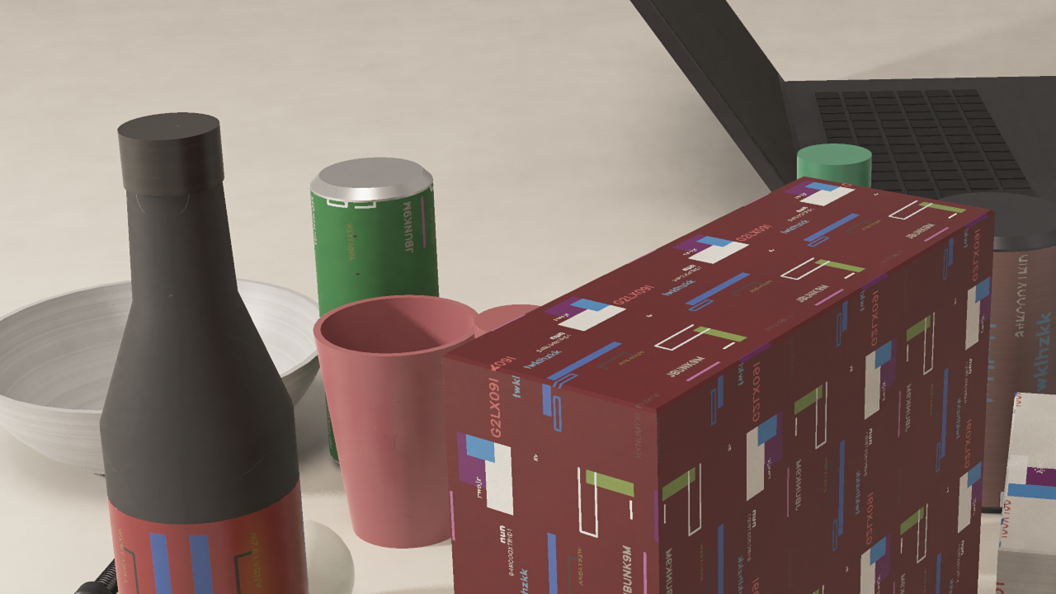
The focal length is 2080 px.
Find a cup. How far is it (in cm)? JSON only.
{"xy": [392, 412], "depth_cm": 82.8}
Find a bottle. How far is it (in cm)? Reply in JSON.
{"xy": [195, 390], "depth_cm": 62.0}
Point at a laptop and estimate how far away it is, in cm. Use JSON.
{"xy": [874, 115], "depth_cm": 139.4}
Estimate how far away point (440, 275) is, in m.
1.165
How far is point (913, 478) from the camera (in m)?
0.568
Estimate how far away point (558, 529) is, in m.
0.485
